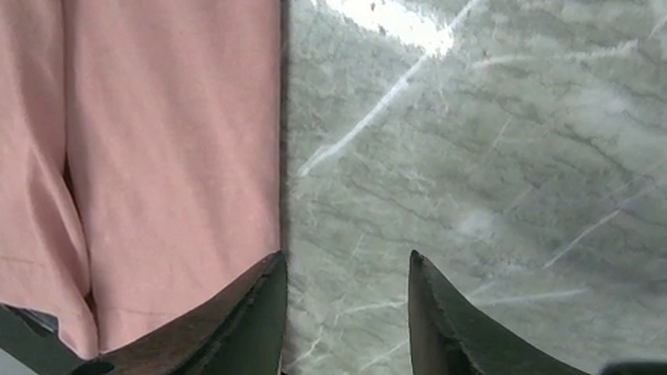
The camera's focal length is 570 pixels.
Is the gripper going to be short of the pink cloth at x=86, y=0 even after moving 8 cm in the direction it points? yes
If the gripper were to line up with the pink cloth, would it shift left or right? left
